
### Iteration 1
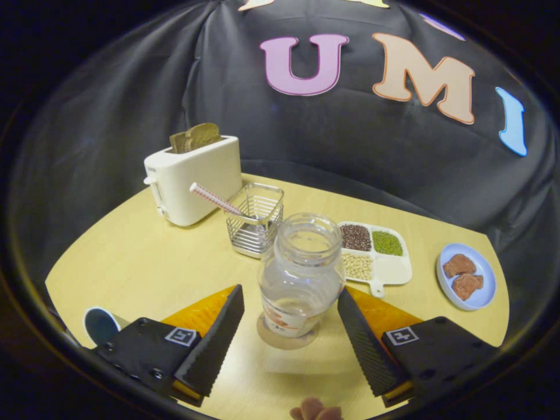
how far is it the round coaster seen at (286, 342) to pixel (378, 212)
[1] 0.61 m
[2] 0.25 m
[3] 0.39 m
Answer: 3
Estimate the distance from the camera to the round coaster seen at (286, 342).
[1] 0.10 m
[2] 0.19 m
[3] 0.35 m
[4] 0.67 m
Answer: 2
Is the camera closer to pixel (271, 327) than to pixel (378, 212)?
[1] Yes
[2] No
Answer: 1
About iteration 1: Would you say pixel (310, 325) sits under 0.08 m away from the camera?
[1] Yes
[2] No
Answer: 2

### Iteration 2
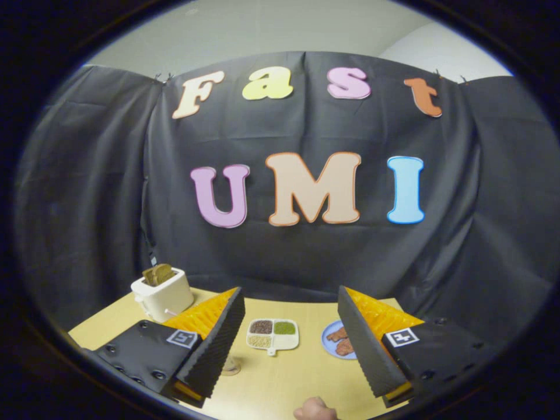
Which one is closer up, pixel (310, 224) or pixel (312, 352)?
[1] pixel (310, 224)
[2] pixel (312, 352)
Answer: 2
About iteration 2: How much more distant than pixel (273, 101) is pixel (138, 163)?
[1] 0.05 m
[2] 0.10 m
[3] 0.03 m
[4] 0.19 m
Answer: 4
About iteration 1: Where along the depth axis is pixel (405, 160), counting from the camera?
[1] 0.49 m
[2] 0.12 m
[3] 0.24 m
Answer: 1
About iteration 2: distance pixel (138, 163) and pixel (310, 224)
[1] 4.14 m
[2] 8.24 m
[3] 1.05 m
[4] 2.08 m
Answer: 3
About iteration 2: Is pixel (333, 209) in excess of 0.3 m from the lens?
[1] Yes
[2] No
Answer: 1
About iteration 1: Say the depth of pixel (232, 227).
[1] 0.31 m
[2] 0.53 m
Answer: 1
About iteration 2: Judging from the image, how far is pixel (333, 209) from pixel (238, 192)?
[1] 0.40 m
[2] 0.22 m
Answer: 1
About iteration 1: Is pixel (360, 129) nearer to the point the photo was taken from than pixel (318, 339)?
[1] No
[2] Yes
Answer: 1
